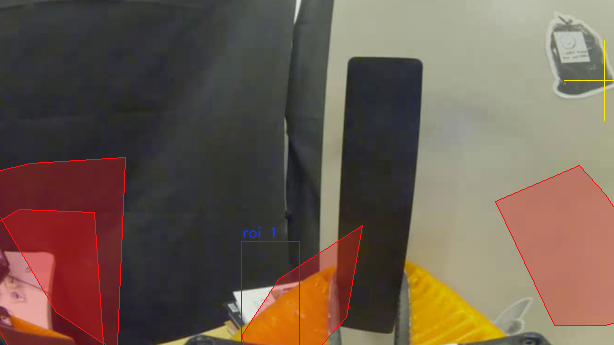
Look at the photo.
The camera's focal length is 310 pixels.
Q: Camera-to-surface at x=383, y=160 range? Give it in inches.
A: 4.4 in
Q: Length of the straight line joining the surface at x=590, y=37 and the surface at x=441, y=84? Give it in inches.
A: 3.9 in
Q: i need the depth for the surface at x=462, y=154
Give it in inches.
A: 5.7 in
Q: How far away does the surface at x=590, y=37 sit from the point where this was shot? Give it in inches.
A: 3.6 in
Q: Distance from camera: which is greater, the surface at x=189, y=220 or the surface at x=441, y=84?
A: the surface at x=189, y=220
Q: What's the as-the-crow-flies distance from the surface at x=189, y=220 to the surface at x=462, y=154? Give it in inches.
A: 29.2 in
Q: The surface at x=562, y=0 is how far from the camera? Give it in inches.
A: 3.7 in
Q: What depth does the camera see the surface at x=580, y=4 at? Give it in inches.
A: 3.5 in
